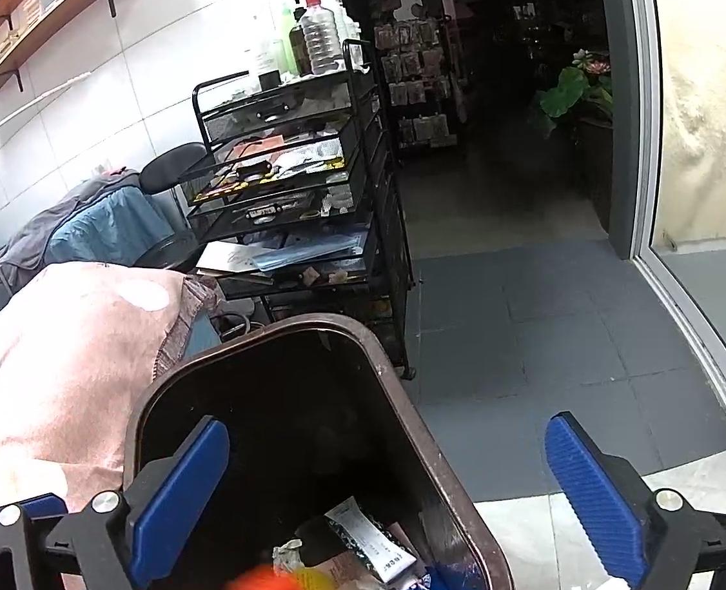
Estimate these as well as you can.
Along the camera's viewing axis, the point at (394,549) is 14.5 inches out.
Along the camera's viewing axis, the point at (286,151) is 27.1 inches out.
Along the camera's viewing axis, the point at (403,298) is 45.4 inches out.
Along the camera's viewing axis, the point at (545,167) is 91.4 inches out.
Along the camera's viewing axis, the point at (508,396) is 38.7 inches out.
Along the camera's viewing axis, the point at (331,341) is 12.7 inches out.
